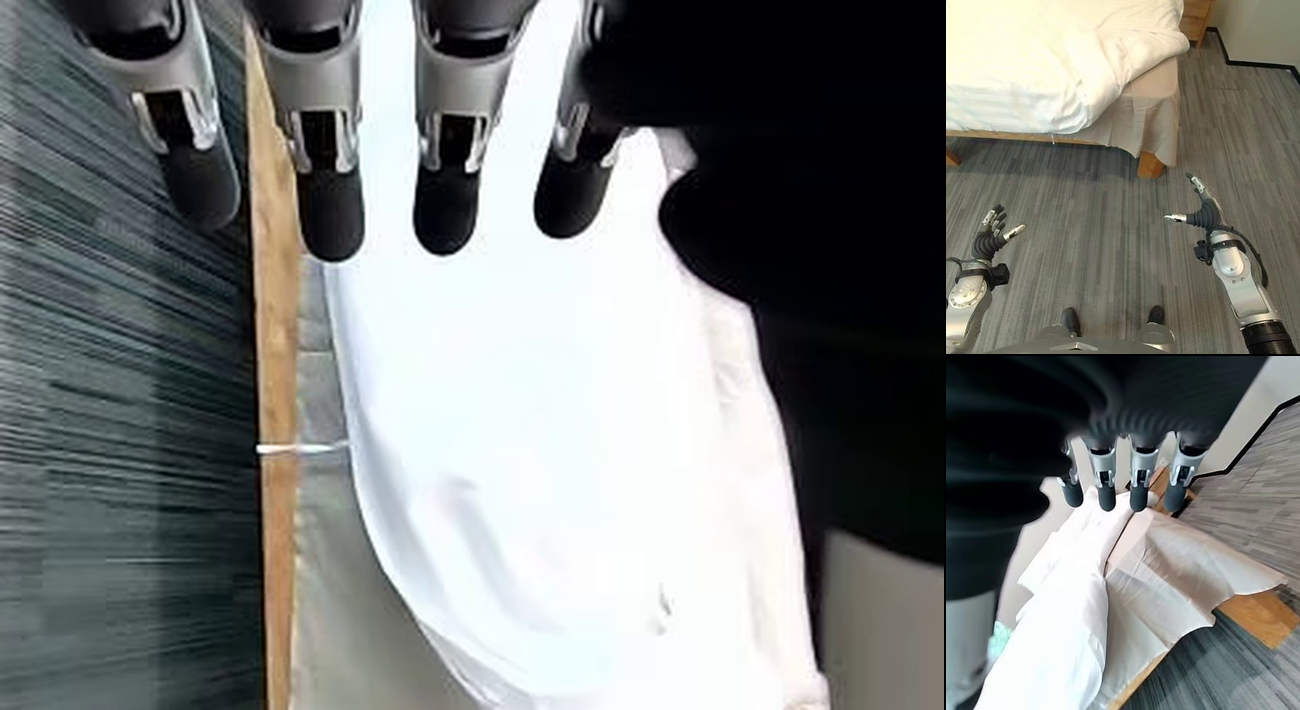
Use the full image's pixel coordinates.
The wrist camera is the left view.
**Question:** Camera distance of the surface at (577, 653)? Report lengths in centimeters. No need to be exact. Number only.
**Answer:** 50

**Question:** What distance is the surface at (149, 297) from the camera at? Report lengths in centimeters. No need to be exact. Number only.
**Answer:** 80

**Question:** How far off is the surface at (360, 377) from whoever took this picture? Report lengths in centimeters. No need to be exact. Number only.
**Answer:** 55

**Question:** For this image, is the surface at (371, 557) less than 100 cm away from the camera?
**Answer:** yep

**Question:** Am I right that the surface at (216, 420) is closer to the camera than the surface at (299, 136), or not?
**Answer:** nope

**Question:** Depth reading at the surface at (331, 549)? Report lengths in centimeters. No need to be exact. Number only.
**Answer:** 58

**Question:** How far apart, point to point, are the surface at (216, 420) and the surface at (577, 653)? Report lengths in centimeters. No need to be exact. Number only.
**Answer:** 53

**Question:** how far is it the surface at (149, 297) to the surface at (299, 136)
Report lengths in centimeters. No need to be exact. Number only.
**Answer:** 71

